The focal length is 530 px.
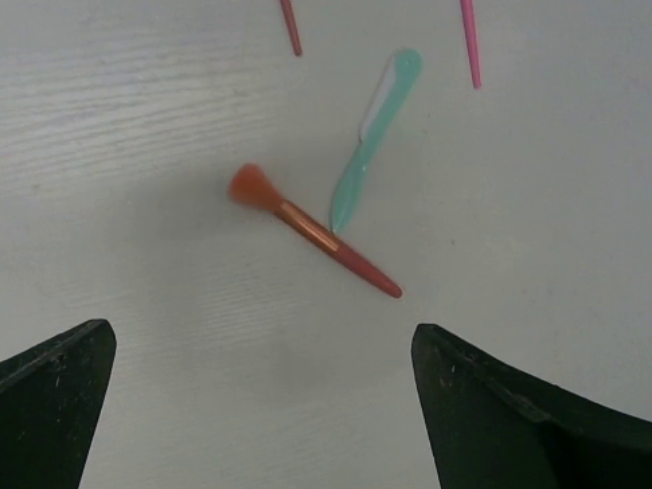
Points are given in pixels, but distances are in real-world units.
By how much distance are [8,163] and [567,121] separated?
0.308 m

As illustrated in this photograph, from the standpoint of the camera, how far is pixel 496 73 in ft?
1.002

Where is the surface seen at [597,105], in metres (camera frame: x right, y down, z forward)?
(0.159, -0.081, 0.325)

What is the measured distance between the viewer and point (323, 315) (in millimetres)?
303

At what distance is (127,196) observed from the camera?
26.5 centimetres

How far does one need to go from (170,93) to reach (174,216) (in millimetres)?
62

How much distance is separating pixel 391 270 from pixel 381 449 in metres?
0.116

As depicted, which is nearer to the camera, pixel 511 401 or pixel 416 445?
pixel 511 401

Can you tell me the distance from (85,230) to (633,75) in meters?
0.325

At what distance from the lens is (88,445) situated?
12.5 centimetres

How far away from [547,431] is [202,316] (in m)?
0.232

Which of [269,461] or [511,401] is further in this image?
[269,461]

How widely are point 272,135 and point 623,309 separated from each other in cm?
25.6

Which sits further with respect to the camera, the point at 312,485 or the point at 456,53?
the point at 312,485

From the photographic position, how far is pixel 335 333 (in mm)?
307

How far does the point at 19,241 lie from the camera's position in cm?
25.5

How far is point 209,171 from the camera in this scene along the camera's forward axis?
27.4 cm

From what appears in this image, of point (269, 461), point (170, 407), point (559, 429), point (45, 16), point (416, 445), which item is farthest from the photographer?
point (416, 445)

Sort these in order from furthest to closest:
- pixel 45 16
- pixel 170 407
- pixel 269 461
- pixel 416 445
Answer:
pixel 416 445, pixel 269 461, pixel 170 407, pixel 45 16

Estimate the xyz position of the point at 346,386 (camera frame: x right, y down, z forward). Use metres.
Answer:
(0.012, 0.086, 0.315)

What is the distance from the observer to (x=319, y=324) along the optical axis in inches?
11.95

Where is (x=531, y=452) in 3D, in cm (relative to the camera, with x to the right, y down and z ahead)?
(3.1, 3.2, 8.1)

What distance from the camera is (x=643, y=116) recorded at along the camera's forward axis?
1.097 ft
